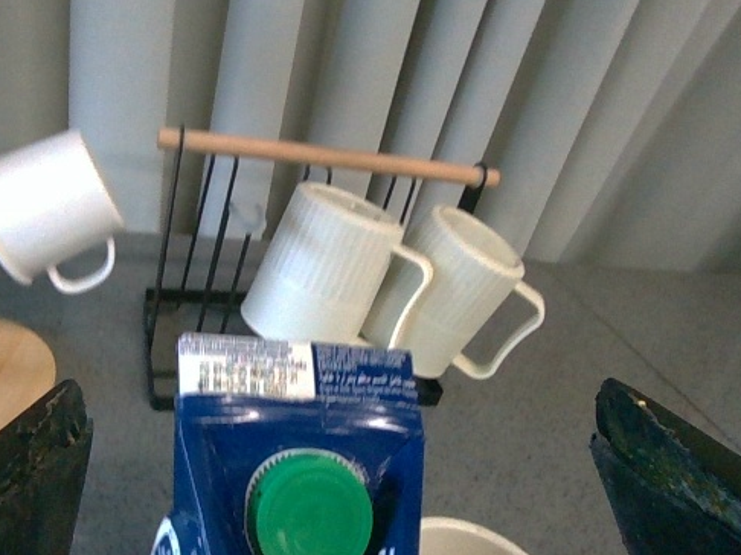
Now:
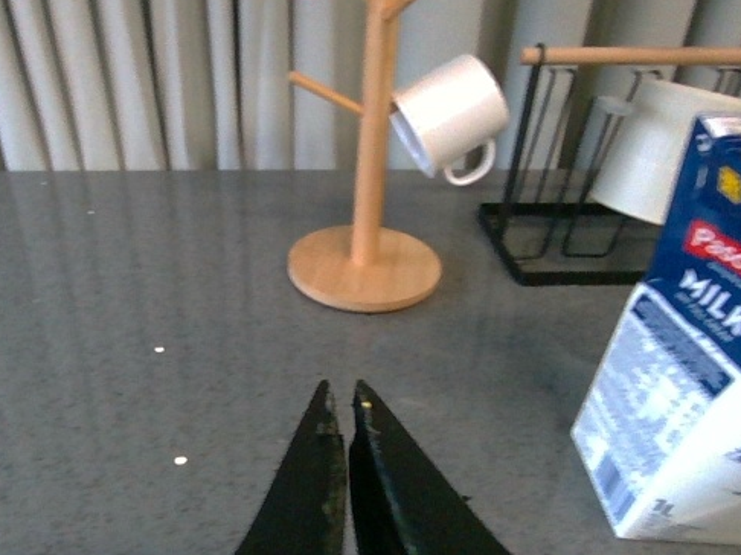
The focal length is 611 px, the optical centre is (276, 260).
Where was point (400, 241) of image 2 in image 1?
[17, 343]
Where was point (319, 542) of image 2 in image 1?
on the gripper
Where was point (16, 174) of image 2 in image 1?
out of view
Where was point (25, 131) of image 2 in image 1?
out of view
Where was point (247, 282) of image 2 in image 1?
out of view
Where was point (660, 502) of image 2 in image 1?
out of view
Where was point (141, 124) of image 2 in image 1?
out of view
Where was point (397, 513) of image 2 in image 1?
on the gripper
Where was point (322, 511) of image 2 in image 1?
on the gripper
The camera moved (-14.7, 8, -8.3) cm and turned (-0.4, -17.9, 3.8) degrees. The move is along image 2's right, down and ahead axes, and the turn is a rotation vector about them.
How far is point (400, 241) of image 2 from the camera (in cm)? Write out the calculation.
Match in image 1: (17, 343)
Lens distortion: small
With the camera's turn undone = (17, 343) rotated by (0.4, 17.9, -3.8) degrees = (227, 342)
Parallax in x = 227 - 400 = -173 px
Pixels from centre = 227 - 276 = -49 px
Depth = (focal length * move right - pixels from centre * move ahead) / parallax = (611 * (-14.7) - (-49) * (-8.3)) / (-173) = (-8981.7 - 406.7) / (-173) = -9388.4 / (-173) = 54.3 cm
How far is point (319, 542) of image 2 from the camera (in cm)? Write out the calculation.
Match in image 1: it moves with the camera, so can't triangulate
Depth by eye: about 6.4 cm
